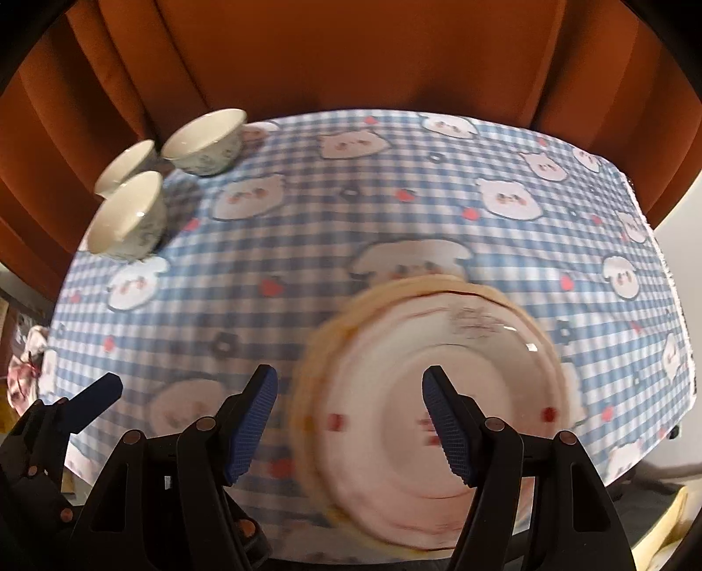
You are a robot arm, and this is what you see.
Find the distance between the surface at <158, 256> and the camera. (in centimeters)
Close to 27.3 cm.

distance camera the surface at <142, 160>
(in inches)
It's about 10.6 in away.

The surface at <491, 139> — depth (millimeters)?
It's roughly 360 mm from the lens.

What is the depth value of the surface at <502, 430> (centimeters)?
Around 7.0 cm.

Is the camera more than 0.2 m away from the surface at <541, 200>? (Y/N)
Y.

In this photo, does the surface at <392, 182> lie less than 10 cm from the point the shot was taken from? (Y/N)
N.

